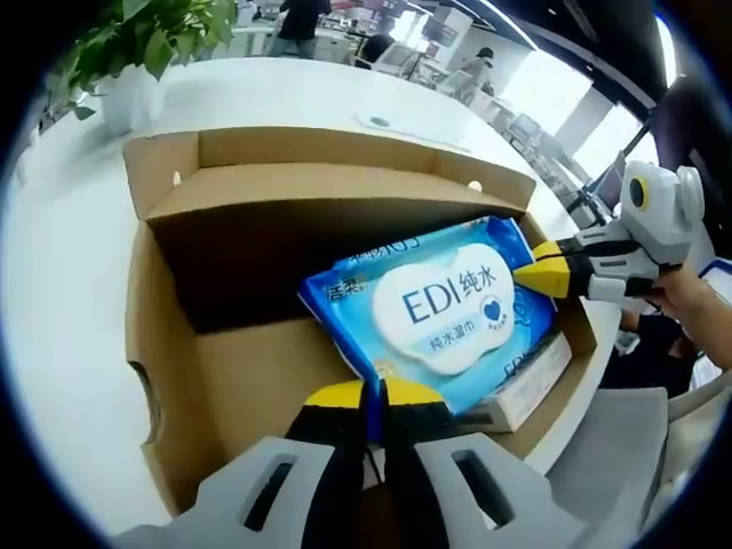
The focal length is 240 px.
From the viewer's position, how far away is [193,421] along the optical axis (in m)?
0.074

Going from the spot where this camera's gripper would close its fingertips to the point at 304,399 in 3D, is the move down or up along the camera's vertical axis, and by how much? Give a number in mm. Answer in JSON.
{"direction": "down", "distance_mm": 31}

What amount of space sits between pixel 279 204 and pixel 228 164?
0.152m

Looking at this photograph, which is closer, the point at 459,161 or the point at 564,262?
the point at 564,262

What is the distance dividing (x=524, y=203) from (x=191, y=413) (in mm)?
306

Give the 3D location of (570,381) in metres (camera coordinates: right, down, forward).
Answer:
(0.145, 0.081, 0.122)

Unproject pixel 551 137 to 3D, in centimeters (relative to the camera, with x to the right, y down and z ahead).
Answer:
(322.8, -246.5, 300.6)

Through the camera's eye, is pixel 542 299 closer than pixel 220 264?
No

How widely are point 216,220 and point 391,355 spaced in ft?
0.362

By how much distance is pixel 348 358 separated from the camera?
0.120 m

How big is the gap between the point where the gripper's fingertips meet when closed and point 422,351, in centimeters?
3.0

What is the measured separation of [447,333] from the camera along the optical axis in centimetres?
13.4

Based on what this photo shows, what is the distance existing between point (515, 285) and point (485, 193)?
0.128 meters

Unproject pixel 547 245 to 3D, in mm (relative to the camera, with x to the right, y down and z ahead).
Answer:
(147, -24, 168)

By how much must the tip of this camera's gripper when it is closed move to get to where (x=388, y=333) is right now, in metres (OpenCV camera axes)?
(0.010, -0.018, 0.002)

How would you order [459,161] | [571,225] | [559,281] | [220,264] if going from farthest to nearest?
[571,225] > [459,161] > [559,281] > [220,264]

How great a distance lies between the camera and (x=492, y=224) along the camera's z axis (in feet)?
0.580

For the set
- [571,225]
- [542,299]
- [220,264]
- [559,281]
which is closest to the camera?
[220,264]

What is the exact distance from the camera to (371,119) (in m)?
0.390

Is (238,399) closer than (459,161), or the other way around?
(238,399)

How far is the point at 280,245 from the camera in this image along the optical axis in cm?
12.2

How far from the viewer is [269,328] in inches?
5.97

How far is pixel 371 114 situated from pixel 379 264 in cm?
40.6

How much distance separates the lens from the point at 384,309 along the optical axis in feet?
0.429

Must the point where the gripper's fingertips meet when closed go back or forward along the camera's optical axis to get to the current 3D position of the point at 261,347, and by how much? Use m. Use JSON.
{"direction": "forward", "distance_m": 0.019}

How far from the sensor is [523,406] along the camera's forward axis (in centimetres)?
11.5

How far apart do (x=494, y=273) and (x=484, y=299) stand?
0.079 ft
